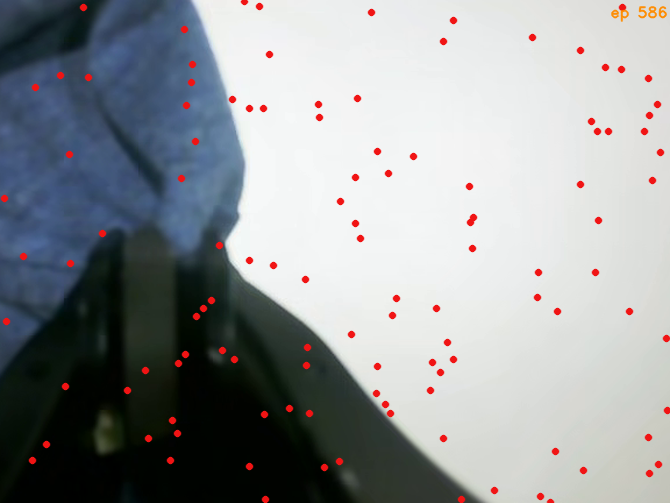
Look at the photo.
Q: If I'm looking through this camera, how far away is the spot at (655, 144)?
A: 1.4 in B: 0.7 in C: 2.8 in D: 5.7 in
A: D
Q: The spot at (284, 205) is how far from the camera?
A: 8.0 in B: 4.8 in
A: B
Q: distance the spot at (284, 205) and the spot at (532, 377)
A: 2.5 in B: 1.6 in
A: A
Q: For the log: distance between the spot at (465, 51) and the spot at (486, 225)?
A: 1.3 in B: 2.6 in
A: A
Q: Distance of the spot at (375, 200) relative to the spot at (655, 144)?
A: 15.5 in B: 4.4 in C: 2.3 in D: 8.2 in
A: C
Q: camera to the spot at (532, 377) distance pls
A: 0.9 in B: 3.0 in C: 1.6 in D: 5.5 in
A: D
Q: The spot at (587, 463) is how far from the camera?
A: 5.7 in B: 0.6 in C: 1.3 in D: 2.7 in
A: A
